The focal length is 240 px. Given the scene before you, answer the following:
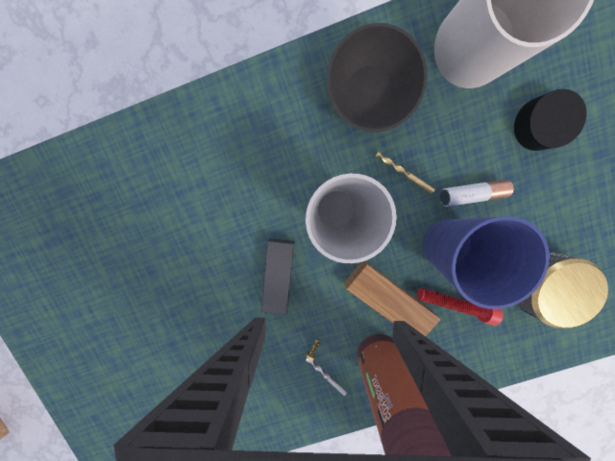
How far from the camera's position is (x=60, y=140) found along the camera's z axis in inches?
10.96

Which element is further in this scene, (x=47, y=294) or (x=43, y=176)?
(x=47, y=294)

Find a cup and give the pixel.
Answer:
[489, 258]

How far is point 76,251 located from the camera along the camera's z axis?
0.30 meters

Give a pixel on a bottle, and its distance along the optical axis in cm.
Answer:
(397,401), 21.9 cm

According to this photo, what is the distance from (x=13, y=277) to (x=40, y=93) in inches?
40.54

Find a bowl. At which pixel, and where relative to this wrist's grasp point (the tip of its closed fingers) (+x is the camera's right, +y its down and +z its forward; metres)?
(377, 77), offset (0.066, -0.214, 0.150)

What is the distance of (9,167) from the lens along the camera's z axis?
28.4cm

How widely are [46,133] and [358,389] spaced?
4.460 ft

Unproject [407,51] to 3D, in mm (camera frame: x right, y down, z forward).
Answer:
(101, -179, 239)

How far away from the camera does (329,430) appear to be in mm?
342

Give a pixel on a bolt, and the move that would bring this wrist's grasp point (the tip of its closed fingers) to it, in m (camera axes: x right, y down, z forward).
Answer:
(311, 352), offset (-0.004, 0.115, 0.201)

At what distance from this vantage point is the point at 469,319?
0.31 meters

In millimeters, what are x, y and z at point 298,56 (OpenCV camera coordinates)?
(-10, -192, 263)

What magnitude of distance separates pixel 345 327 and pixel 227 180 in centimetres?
24.1

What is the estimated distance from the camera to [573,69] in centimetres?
26.3

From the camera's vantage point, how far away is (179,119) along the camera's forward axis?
0.899ft

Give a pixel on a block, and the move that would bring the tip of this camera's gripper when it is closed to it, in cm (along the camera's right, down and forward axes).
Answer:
[278, 276], offset (-4.5, 0.8, 17.3)

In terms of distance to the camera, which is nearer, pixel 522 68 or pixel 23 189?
pixel 522 68

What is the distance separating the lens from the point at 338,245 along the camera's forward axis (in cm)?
22.3

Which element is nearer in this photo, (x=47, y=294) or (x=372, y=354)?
(x=372, y=354)

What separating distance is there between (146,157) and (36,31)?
1.16m
